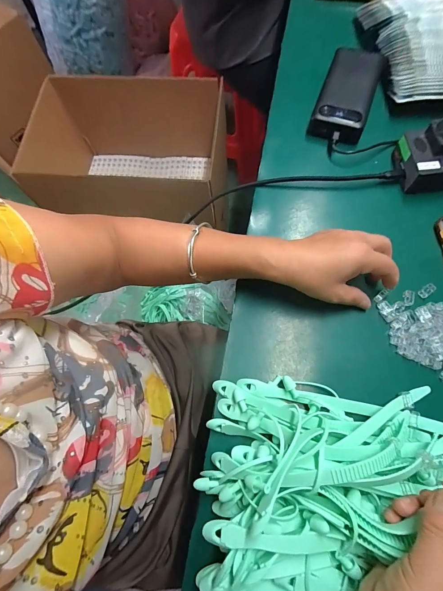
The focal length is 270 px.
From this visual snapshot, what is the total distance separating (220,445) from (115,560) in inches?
9.42

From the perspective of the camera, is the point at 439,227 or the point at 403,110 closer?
the point at 439,227

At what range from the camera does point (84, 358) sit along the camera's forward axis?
0.27 meters

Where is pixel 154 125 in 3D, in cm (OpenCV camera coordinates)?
(-21.3, -54.1, 96.9)

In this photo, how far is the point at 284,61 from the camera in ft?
1.51

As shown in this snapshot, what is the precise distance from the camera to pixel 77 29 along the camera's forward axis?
4.202 ft

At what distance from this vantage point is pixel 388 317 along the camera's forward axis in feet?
0.99

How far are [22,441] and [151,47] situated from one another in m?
1.89

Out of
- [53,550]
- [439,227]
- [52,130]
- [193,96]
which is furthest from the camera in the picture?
[52,130]

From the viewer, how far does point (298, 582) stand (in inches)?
7.30

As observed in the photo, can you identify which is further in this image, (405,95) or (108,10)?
(108,10)

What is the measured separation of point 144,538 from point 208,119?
1049 millimetres

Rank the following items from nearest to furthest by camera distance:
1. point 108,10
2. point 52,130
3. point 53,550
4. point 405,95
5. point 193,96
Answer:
point 53,550
point 405,95
point 193,96
point 52,130
point 108,10

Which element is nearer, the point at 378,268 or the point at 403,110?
the point at 378,268

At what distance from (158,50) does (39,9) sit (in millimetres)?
495

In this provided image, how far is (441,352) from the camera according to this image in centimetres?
27.3

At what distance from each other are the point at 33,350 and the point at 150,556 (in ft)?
1.08

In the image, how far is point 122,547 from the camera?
322 mm

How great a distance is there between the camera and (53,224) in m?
0.24

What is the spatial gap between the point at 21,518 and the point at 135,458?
14.3 centimetres

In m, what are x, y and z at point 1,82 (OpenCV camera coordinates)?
(-0.758, -0.723, 1.063)

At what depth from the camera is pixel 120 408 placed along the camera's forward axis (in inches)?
11.50

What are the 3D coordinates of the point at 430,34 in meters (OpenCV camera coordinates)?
(0.284, -0.348, 0.400)
